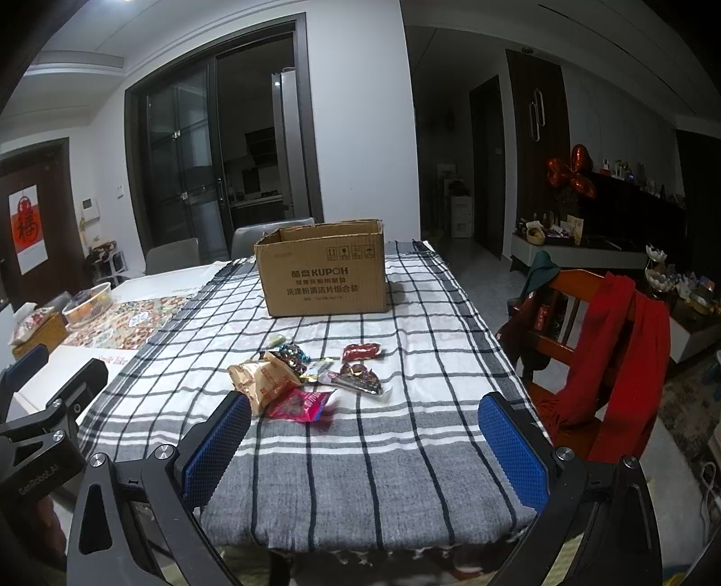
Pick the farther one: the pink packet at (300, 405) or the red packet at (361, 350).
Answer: the red packet
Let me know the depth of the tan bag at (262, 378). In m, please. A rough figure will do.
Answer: 0.31 meters
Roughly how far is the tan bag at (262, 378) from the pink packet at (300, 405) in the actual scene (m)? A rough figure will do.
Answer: 0.06 meters
